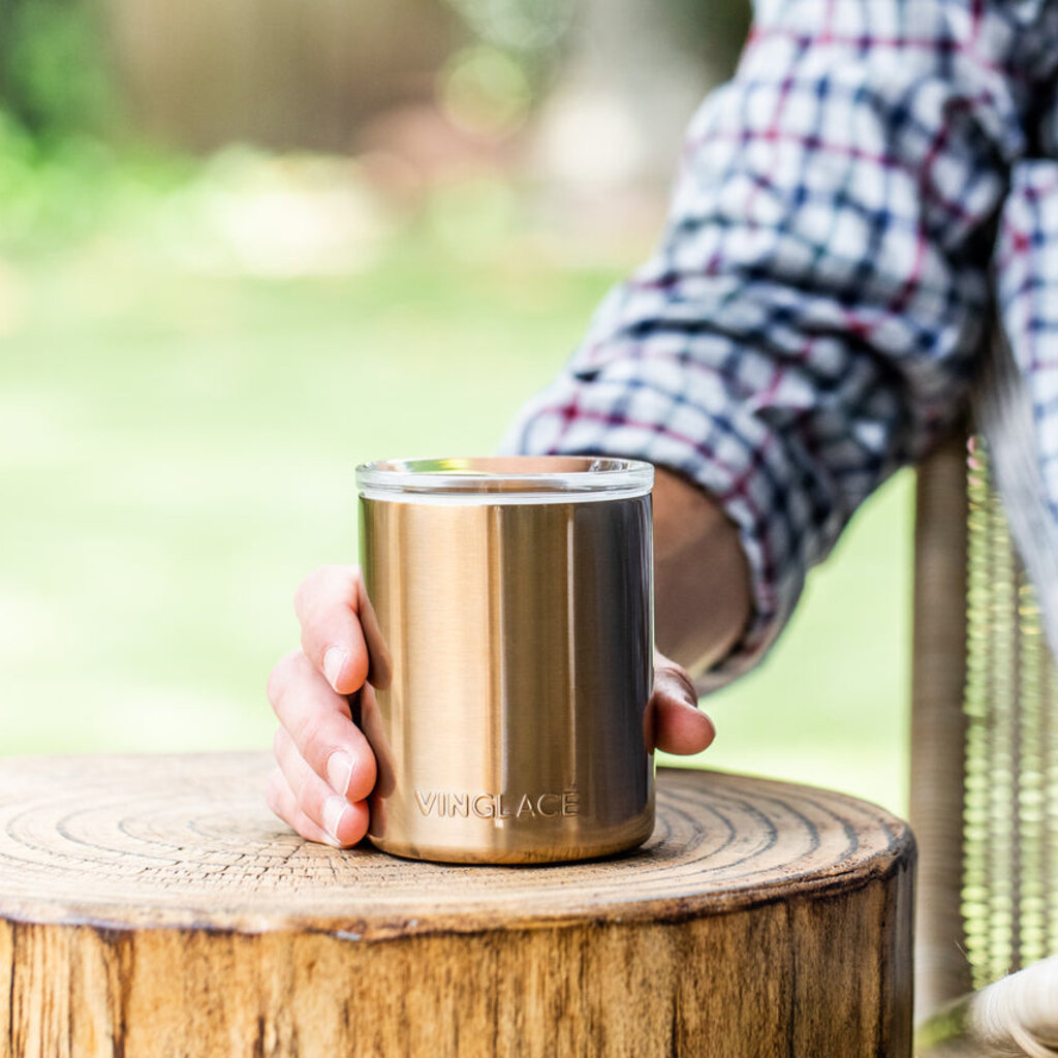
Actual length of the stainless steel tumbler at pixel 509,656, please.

Approx. 11.2cm

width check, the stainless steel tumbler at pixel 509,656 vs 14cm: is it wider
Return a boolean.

False

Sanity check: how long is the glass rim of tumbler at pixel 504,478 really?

Approx. 8.4cm

